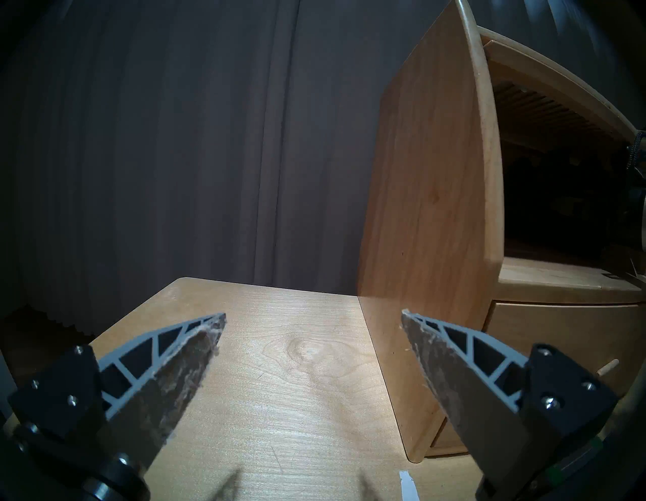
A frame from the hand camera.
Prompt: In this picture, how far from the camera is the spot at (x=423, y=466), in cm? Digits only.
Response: 17.6

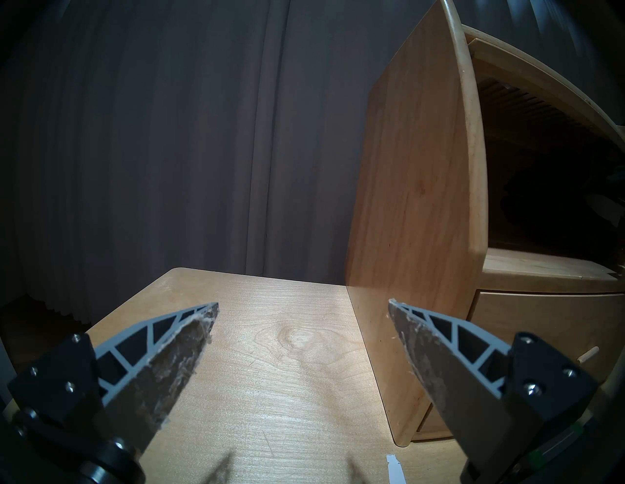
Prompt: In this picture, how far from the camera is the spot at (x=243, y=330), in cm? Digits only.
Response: 32.7

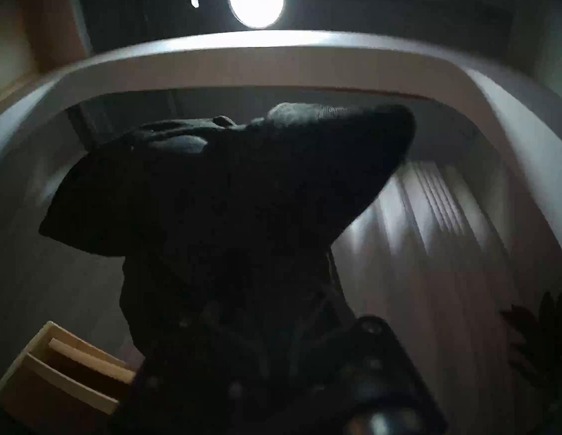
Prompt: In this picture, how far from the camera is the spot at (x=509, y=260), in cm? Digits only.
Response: 127.2

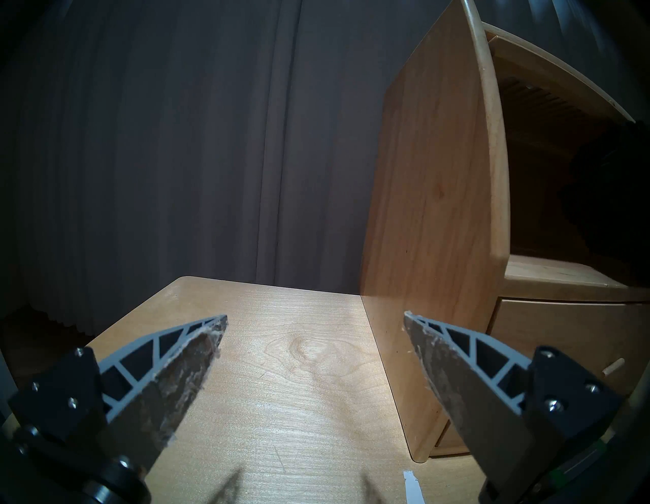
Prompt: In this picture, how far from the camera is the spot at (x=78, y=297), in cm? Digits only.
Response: 106.7

